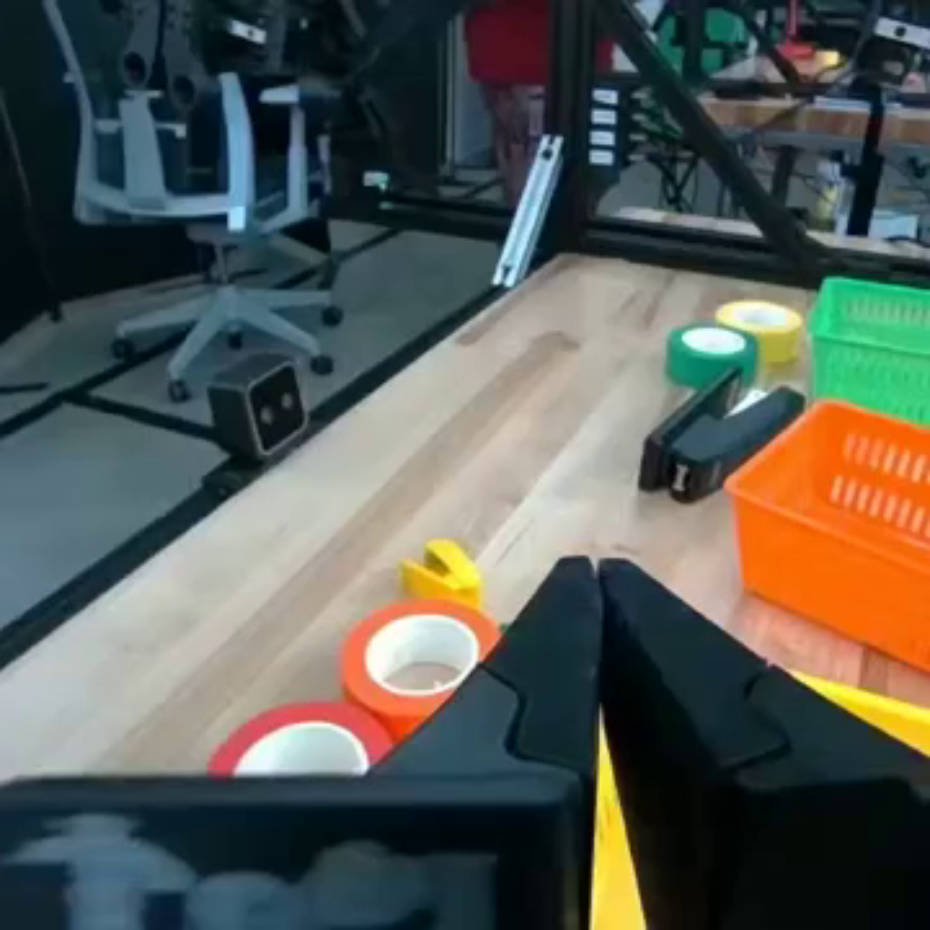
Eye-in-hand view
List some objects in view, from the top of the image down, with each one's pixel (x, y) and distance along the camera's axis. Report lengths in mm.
white office chair: [226, 218]; 2126 mm
yellow tape roll: [778, 331]; 590 mm
green tape roll: [696, 355]; 554 mm
black stapler: [696, 448]; 443 mm
yellow plastic object: [445, 572]; 375 mm
orange tape roll: [404, 660]; 339 mm
orange tape roll: [321, 737]; 283 mm

